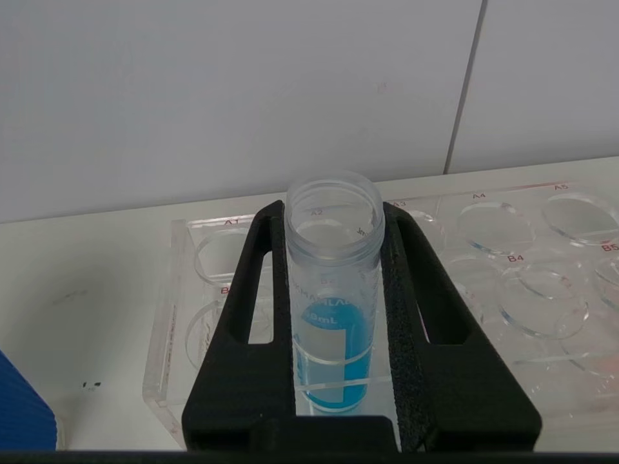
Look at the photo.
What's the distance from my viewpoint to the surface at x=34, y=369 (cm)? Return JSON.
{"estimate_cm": 23.0}
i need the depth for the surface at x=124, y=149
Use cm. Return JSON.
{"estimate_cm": 27.5}
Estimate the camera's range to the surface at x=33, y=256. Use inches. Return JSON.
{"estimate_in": 11.2}
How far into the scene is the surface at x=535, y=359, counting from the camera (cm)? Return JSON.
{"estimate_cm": 21.1}
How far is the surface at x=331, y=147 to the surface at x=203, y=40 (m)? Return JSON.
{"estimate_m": 0.109}
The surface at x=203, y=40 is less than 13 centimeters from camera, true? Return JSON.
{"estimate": false}
